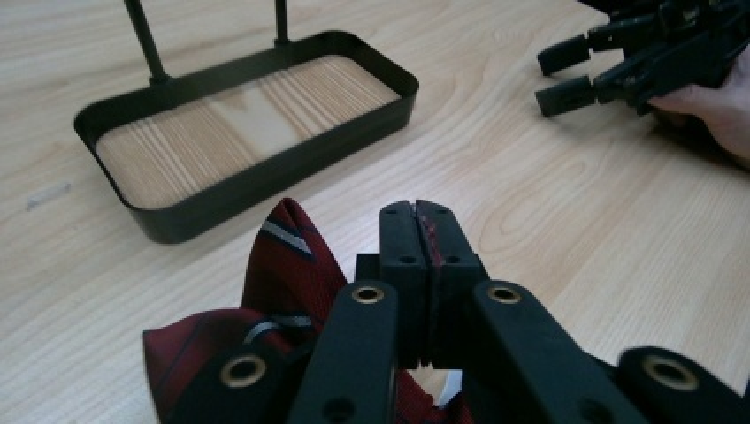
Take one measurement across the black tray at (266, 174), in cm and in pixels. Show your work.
Real size ≈ 18.5 cm
Edges: (92, 154), (325, 31)
Size in the image = √((325 - 92)² + (154 - 31)²) = 263 px
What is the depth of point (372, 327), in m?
0.06
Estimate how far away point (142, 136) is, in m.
0.24
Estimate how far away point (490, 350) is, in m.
0.06
